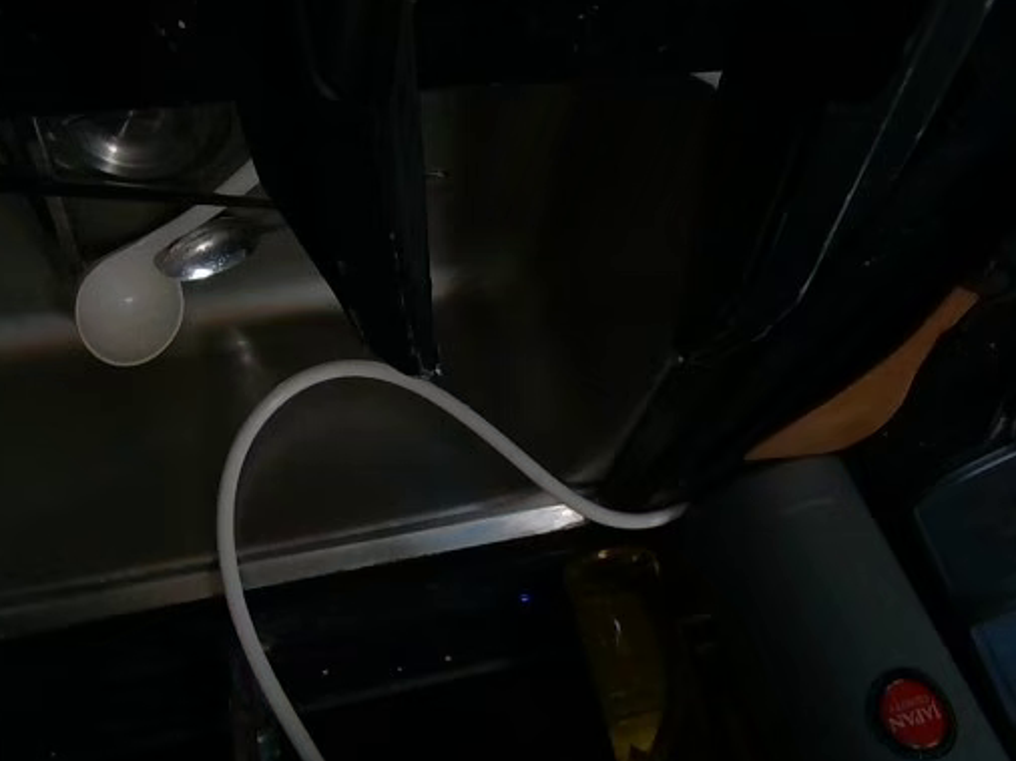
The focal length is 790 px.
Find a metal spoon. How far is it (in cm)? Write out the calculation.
Pixel: (219, 243)
Opposite edges: (163, 273), (264, 223)
Apparent size = √((264 - 163)² + (273 - 223)²) = 113 px
Actual size ≈ 7.4 cm
Distance from the camera = focal length × actual size / apparent size = 790 × 7.4 / 113 = 51.7 cm
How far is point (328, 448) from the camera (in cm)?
53.9
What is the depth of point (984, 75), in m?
0.226
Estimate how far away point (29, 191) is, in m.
0.437
